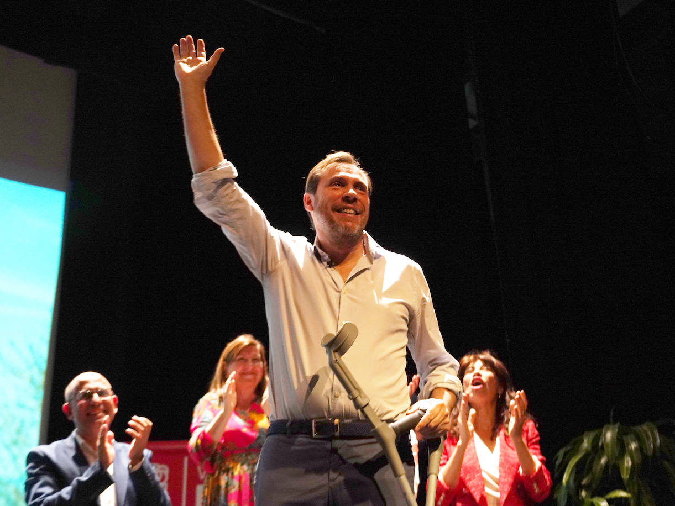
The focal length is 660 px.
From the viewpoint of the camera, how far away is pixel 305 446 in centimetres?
130

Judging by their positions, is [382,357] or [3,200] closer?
[382,357]

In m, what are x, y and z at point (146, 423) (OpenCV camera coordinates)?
(-0.70, 0.63, 2.43)

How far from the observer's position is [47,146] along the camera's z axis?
11.0 ft

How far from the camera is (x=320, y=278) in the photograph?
1486 millimetres

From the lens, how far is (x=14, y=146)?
10.6ft

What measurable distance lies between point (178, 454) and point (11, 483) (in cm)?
78

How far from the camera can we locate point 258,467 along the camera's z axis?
1.36 metres

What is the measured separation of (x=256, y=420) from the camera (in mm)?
2929

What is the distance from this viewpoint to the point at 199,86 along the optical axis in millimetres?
1396

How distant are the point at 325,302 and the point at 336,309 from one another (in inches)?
1.2

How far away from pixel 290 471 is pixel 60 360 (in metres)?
2.25

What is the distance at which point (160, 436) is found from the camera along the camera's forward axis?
3497 mm

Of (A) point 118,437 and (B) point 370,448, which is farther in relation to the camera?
(A) point 118,437

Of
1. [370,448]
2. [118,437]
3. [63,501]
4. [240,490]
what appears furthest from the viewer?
[118,437]

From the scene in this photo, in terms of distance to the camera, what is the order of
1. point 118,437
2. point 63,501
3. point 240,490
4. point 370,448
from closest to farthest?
point 370,448 → point 63,501 → point 240,490 → point 118,437

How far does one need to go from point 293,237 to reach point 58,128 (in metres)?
2.29

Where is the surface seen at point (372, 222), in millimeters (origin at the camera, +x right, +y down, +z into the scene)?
(208, -180, 3912)

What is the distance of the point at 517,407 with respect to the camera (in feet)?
7.94

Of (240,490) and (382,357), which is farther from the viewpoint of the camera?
(240,490)

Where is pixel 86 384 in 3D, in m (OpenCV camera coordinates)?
(-1.00, 0.53, 2.65)

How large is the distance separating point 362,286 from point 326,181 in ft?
0.96

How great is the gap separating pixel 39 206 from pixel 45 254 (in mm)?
242
